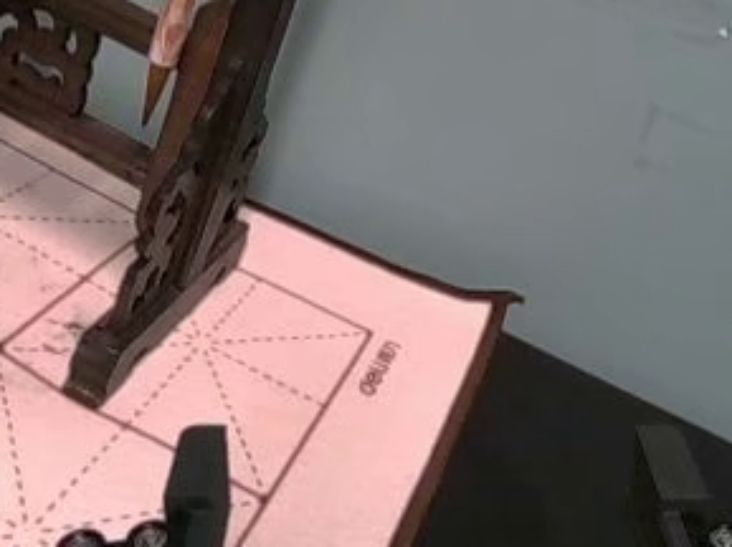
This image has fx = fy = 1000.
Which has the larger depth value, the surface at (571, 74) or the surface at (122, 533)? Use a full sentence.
In terms of distance to the camera, between the surface at (571, 74) and the surface at (122, 533) the larger belongs to the surface at (571, 74).
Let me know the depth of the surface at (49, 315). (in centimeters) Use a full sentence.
Looking through the camera, the surface at (49, 315) is about 33.3 centimeters away.
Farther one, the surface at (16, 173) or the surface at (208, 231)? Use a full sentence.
Looking at the surface at (16, 173) and the surface at (208, 231), the one further back is the surface at (16, 173).
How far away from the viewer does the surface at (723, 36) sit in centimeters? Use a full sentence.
From the lens, the surface at (723, 36) is about 35.2 centimeters away.
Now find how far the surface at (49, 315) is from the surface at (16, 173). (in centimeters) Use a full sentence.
The real-world distance between the surface at (16, 173) and the surface at (49, 315) is approximately 8.2 centimeters.
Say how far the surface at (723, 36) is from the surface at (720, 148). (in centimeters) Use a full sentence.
The straight-line distance between the surface at (723, 36) and the surface at (720, 148) is 4.3 centimeters.
